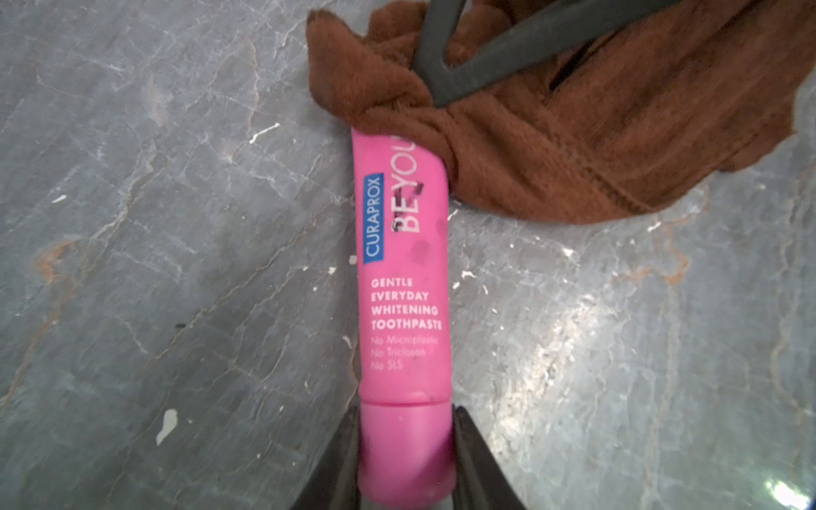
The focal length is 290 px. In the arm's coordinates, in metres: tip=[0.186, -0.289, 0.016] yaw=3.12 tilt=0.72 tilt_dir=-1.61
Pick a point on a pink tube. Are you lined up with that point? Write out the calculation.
Pink tube: at (406, 475)
Spot straight below the gripper: (405, 418)
Gap right in the image ~ 0.000 m
Gap up in the image ~ -0.006 m
Image right, in the arm's axes = (cos(yaw), sin(yaw)) = (cos(3.12), sin(3.12)) = (-1.000, 0.022)
Image up, in the arm's axes = (-sin(yaw), cos(yaw)) = (-0.022, -1.000)
Move = gap right * image right + gap up * image up = 0.000 * (-1.000, 0.022) + (-0.006) * (-0.022, -1.000) = (0.000, 0.006) m
Goal = tip + move = (0.186, -0.289) + (0.000, 0.006) = (0.186, -0.283) m
Length of the move = sqrt(0.000**2 + 0.006**2) = 0.006 m
Lined up (within 0.02 m)? 0.006 < 0.02, so yes
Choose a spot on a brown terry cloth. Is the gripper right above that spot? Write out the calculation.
Brown terry cloth: at (587, 140)
Spot straight below the gripper: (405, 418)
Gap right in the image ~ 0.076 m
Gap up in the image ~ 0.097 m
Image right, in the arm's axes = (cos(yaw), sin(yaw)) = (cos(3.12), sin(3.12)) = (-1.000, 0.022)
Image up, in the arm's axes = (-sin(yaw), cos(yaw)) = (-0.022, -1.000)
Move = gap right * image right + gap up * image up = 0.076 * (-1.000, 0.022) + 0.097 * (-0.022, -1.000) = (-0.078, -0.095) m
Goal = tip + move = (0.186, -0.289) + (-0.078, -0.095) = (0.108, -0.384) m
Length of the move = sqrt((-0.078)**2 + (-0.095)**2) = 0.123 m
Lined up (within 0.02 m)? 0.123 >= 0.02, so no
